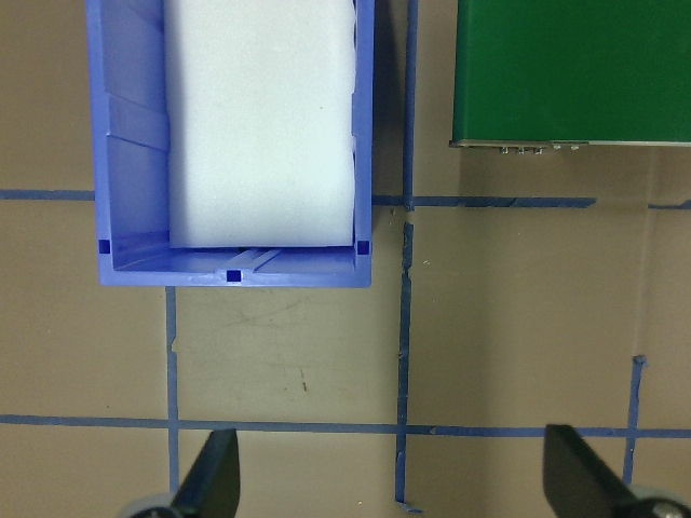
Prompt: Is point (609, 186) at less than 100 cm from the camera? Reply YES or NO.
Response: YES

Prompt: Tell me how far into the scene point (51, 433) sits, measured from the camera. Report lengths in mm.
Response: 500 mm

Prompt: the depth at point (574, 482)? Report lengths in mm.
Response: 121 mm

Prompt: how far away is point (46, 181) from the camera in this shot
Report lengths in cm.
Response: 47 cm

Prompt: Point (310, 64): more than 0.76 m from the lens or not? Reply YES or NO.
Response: NO

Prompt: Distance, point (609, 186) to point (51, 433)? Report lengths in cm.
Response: 59 cm

